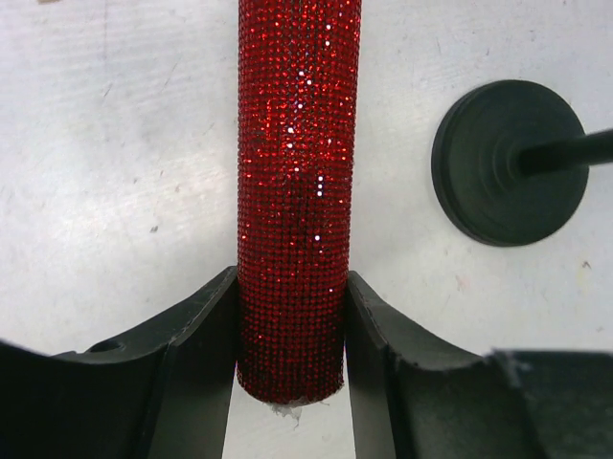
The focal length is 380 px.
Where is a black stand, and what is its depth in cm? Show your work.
Pixel: (513, 153)
Endpoints: (466, 234), (557, 95)
Apparent size = √((557 − 466)² + (234 − 95)²) = 166 px
True size ≈ 11.1 cm
Distance from the camera = focal length × true size ÷ apparent size = 380 × 11.1 ÷ 166 = 25.4 cm
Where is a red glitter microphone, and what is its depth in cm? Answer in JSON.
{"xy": [299, 45], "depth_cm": 10.3}
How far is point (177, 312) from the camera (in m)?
0.097
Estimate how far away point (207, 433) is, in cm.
9.8
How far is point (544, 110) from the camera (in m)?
0.244
